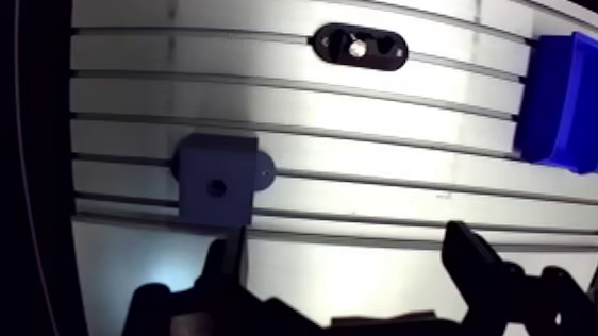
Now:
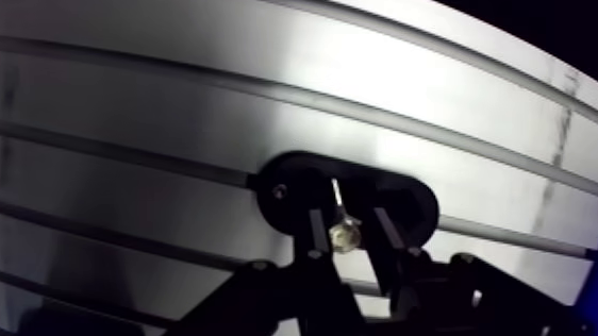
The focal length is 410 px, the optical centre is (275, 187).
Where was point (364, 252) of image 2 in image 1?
[373, 74]
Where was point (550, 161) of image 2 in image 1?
[472, 20]
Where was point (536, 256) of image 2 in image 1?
[479, 77]
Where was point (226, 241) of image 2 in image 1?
[301, 73]
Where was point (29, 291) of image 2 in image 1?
[184, 125]
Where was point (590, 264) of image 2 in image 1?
[522, 86]
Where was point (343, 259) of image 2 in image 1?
[362, 78]
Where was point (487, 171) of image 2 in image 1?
[433, 27]
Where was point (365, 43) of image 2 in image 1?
out of view
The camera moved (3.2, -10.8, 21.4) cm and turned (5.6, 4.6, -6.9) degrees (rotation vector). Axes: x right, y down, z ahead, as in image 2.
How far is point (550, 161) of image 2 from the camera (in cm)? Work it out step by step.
In image 1: (472, 20)
Lens distortion: too large to triangulate
Depth ≈ 22.7 cm
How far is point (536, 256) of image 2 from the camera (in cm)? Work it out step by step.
In image 1: (479, 77)
Lens distortion: too large to triangulate
Depth ≈ 24.4 cm
